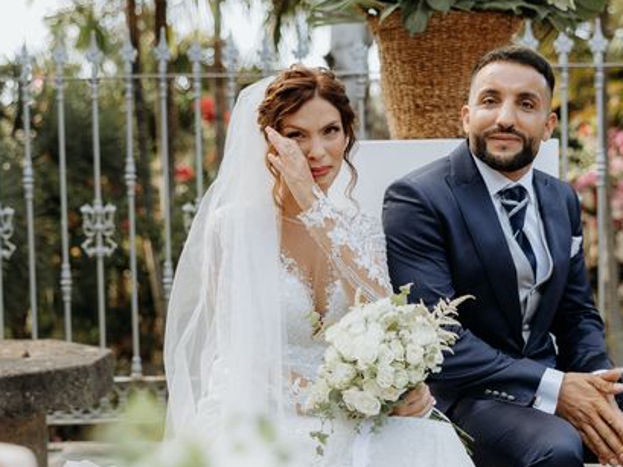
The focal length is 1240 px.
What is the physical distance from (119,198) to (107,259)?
17.6 inches

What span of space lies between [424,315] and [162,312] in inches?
216

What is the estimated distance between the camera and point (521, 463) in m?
2.80

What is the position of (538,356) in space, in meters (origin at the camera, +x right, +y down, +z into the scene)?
(0.62, 0.33, 3.34)

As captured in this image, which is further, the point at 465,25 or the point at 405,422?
the point at 465,25

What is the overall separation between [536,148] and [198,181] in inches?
121

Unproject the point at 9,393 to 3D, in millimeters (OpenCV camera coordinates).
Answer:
(-1017, 540, 4179)

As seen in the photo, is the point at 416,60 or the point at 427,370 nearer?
the point at 427,370

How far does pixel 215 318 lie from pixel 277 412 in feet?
1.03

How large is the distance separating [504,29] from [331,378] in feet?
5.99

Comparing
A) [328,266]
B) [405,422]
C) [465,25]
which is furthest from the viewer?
[465,25]

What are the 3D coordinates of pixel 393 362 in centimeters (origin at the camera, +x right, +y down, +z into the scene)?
(17, 27, 253)

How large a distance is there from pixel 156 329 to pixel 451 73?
5.44m

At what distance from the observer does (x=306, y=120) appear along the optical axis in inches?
127

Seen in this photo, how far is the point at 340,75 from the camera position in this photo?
6.19 meters

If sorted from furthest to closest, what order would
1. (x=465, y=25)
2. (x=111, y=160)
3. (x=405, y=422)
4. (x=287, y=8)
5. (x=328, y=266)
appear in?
1. (x=287, y=8)
2. (x=111, y=160)
3. (x=465, y=25)
4. (x=328, y=266)
5. (x=405, y=422)

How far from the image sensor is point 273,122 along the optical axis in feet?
10.6

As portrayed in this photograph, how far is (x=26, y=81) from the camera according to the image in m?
6.04

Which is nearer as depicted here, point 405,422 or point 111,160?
point 405,422

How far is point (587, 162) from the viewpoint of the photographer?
476 inches

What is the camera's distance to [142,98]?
32.6ft

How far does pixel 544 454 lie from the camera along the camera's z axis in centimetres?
275

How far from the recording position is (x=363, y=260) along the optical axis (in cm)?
312
